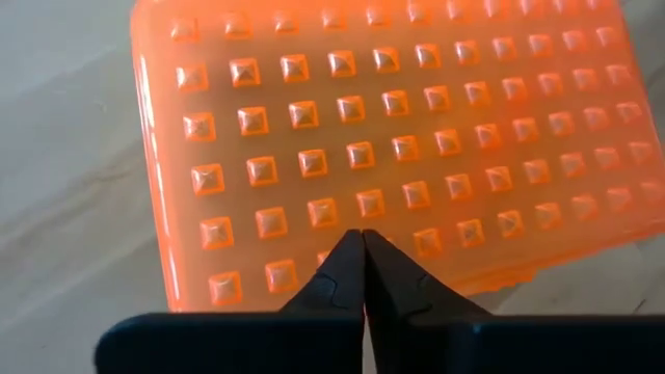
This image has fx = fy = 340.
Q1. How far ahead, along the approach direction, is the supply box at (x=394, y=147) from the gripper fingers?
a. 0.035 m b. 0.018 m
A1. a

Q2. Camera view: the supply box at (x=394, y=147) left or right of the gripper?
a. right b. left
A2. a

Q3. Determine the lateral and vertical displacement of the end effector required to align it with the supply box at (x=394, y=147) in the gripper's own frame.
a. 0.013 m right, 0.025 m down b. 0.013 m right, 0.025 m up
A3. b

